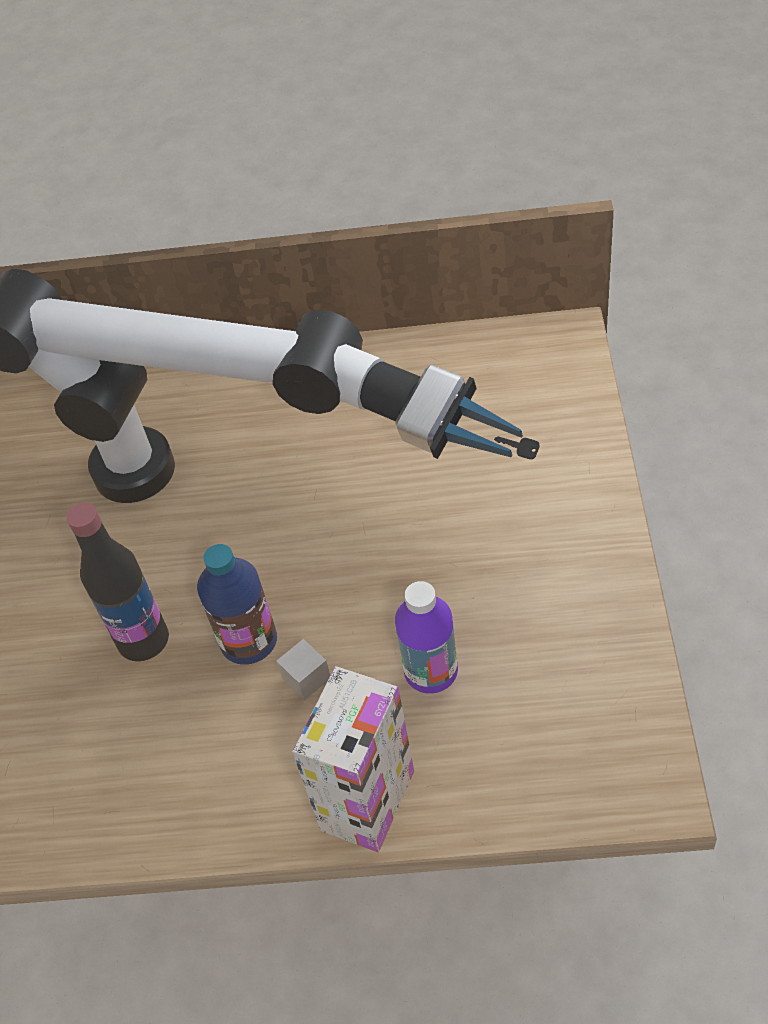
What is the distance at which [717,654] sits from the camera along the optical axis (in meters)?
2.015

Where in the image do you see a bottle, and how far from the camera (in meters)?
[117,588], 1.242 meters

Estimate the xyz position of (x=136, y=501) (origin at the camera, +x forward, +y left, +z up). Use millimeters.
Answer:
(1487, 304, 13)

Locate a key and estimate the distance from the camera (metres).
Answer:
[522,446], 1.260 metres

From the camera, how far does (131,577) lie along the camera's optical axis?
4.098 feet

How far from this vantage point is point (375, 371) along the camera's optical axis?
129.7 cm

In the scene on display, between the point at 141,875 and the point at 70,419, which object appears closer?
the point at 141,875

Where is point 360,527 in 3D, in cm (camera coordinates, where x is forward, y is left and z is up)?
(143.2, 2.8, -1.8)

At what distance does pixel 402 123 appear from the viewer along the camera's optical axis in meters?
3.015

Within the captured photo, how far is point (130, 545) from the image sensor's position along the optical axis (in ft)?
4.764

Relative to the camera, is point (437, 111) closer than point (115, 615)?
No

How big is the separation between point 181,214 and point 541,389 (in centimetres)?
160.9

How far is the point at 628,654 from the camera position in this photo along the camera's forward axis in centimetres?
129.1

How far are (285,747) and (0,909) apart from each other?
0.865 meters

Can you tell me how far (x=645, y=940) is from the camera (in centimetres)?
174.5

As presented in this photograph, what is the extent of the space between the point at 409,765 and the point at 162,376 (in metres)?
0.682

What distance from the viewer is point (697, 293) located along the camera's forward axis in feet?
8.334

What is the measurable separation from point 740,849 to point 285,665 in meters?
0.897
